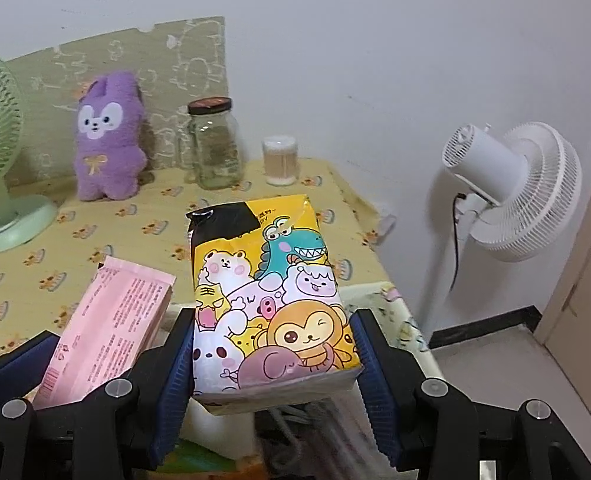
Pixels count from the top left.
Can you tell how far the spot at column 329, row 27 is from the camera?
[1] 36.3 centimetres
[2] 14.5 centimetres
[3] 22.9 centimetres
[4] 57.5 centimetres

[4] 57.5 centimetres

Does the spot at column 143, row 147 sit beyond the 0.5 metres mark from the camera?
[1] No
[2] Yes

[2] Yes

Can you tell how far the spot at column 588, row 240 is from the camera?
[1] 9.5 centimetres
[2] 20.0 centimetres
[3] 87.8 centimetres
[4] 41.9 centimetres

[3] 87.8 centimetres

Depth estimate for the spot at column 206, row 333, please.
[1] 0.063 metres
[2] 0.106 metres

[2] 0.106 metres

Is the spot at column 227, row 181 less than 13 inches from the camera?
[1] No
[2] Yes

[1] No

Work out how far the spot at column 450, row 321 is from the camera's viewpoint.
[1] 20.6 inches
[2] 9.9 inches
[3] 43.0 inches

[3] 43.0 inches

